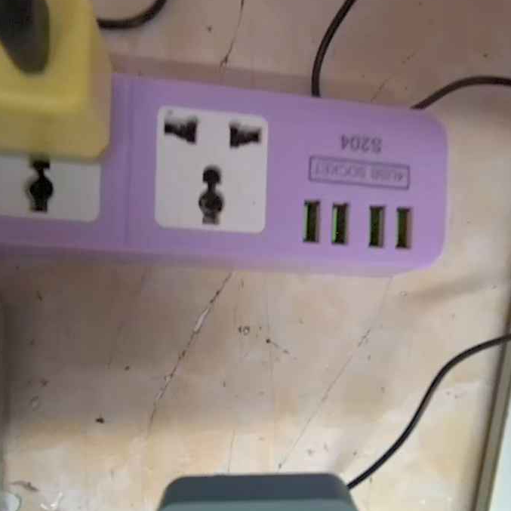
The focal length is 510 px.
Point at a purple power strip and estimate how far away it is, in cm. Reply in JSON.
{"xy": [337, 205], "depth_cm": 16.3}
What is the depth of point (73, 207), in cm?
14.6
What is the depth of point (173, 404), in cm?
18.4
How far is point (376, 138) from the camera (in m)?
0.163
